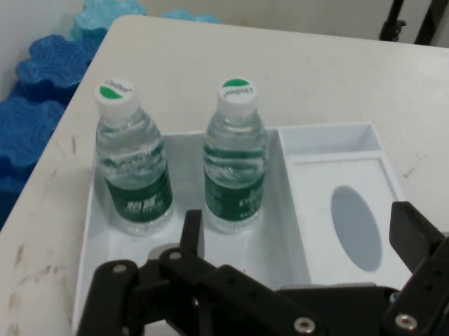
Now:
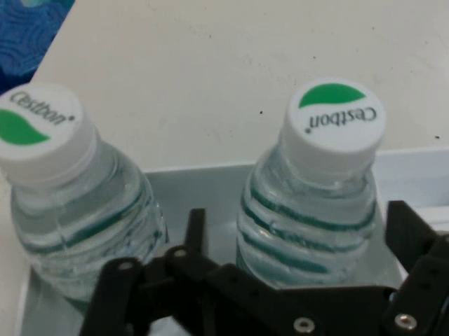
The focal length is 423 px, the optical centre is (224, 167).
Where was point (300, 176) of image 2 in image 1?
[226, 119]
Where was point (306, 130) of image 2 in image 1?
[224, 95]
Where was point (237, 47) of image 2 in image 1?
[216, 70]
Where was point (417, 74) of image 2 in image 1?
[336, 89]
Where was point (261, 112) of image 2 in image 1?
hidden
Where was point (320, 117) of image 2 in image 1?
[230, 91]
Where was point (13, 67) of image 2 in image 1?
[61, 82]
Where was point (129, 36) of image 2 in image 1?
[142, 62]
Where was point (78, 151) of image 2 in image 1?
[132, 104]
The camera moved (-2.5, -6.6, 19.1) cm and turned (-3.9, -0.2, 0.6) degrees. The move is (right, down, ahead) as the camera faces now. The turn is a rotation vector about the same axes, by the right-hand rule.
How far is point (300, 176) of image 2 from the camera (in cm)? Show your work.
In image 1: (226, 119)
Lens distortion: small
With the camera's turn undone = (226, 119) rotated by (3.9, 0.2, -0.6) degrees = (227, 90)
Parallax in y = 90 − 176 = -86 px
Pixels from centre = 90 − 167 = -77 px
Depth = (focal length × move down − pixels from centre × move ahead) ÷ parallax = (423 × (-6.6) − (-77) × 19.1) ÷ (-86) = (-2791.8 − (-1470.7)) ÷ (-86) = -1321.1 ÷ (-86) = 15.4 cm
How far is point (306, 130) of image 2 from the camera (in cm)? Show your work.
In image 1: (224, 95)
Lens distortion: small
With the camera's turn undone = (224, 95) rotated by (3.9, 0.2, -0.6) degrees = (225, 65)
Parallax in x = 225 − 306 = -81 px
Pixels from centre = 225 − 224 = 1 px
Depth = (focal length × move right − pixels from centre × move ahead) ÷ parallax = (423 × (-2.5) − 1 × 19.1) ÷ (-81) = (-1057.5 − 19.1) ÷ (-81) = -1076.6 ÷ (-81) = 13.3 cm
